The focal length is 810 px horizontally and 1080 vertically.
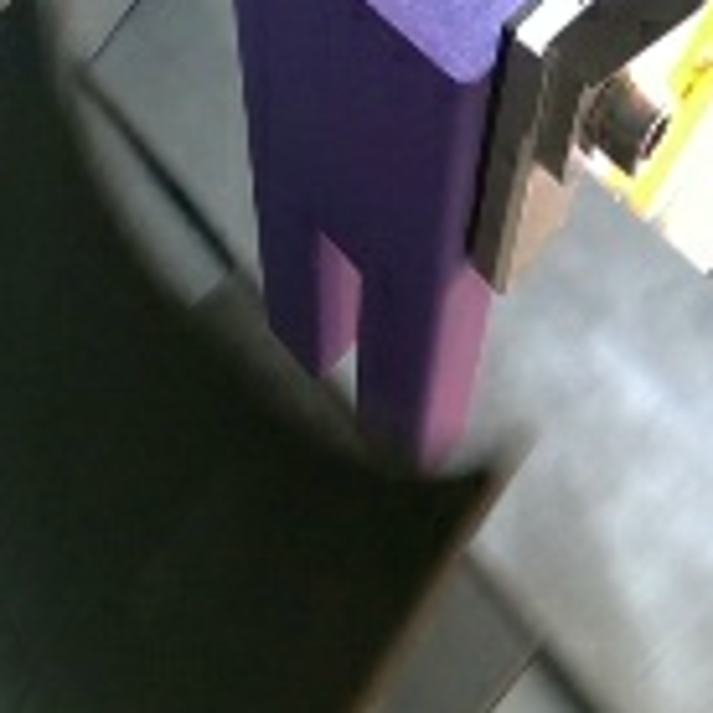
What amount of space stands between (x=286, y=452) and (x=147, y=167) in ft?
1.162

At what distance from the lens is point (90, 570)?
130 millimetres

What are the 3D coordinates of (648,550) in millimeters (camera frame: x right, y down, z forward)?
(120, 60, 342)

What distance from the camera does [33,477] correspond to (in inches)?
5.43

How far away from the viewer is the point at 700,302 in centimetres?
41.7

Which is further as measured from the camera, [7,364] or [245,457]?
[7,364]

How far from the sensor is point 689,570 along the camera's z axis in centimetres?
33.9

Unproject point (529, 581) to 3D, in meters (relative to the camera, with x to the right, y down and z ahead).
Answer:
(0.069, 0.067, 0.329)

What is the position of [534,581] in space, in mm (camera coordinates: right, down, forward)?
(71, 67, 329)

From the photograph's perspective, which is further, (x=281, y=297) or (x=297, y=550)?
(x=281, y=297)

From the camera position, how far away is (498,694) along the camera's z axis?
0.193 meters

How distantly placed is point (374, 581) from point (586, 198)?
0.376 m

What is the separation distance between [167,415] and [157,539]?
14 mm

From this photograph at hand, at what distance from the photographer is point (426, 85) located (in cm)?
10.9

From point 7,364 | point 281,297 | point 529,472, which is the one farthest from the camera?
point 529,472

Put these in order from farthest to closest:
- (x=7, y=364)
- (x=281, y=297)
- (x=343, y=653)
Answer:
(x=281, y=297)
(x=7, y=364)
(x=343, y=653)

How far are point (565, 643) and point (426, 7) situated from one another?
249 millimetres

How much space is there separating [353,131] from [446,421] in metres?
0.062

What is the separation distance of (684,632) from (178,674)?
26.1cm

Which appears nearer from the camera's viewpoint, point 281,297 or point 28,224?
point 28,224

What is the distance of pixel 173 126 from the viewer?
44.9 centimetres

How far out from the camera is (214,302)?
242 millimetres

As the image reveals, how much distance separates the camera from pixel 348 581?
10.9 cm
